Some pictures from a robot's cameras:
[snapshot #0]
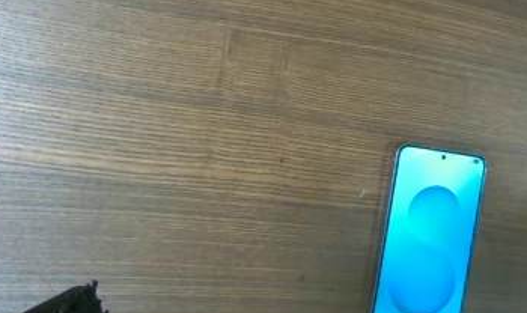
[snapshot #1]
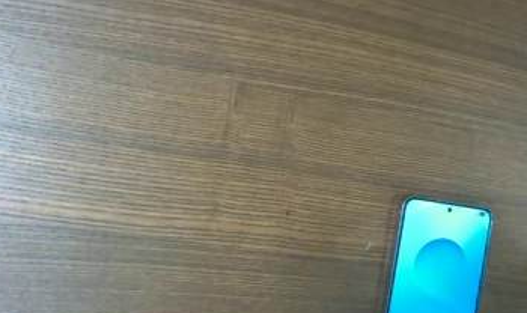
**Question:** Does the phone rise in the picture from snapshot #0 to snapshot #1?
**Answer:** No

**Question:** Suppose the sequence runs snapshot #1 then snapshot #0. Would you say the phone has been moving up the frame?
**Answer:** Yes

